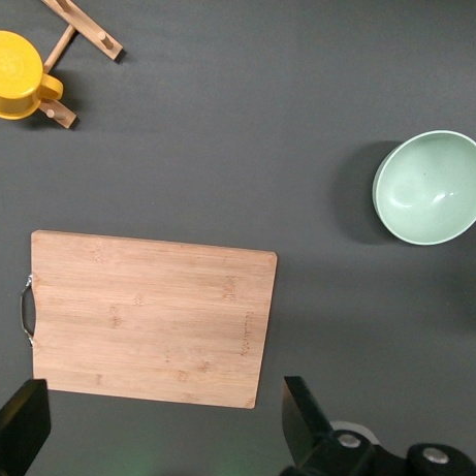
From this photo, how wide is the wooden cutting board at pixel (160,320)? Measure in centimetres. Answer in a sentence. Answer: Width-wise, the wooden cutting board at pixel (160,320) comes in at 32.6 cm.
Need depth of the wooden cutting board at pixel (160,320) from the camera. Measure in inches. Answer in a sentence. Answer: From the lens, the wooden cutting board at pixel (160,320) is about 22.3 in away.
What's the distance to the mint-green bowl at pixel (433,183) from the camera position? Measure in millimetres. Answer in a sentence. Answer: In this image, the depth of the mint-green bowl at pixel (433,183) is roughly 511 mm.
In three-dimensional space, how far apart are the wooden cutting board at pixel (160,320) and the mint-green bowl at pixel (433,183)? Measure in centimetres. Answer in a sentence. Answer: The wooden cutting board at pixel (160,320) and the mint-green bowl at pixel (433,183) sit about 40.4 cm from each other.
